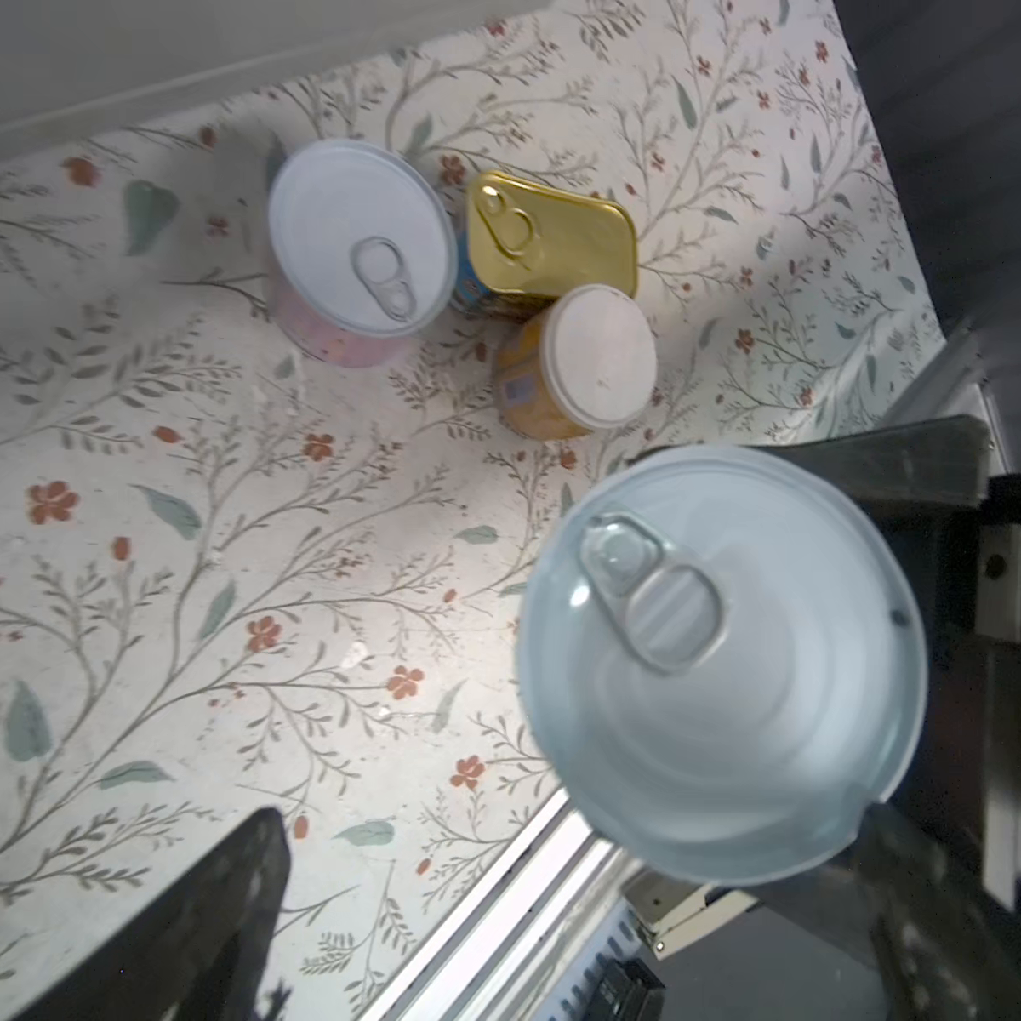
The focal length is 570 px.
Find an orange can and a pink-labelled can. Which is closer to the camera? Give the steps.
Orange can: at (578, 363), depth ≈ 27.5 cm
Pink-labelled can: at (718, 657), depth ≈ 11.1 cm
Comparison: 11.1 < 27.5
Closer: pink-labelled can
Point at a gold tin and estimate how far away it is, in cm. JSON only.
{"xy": [552, 240], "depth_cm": 29.8}
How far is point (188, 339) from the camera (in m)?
0.258
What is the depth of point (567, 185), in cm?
35.8
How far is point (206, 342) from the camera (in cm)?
26.1
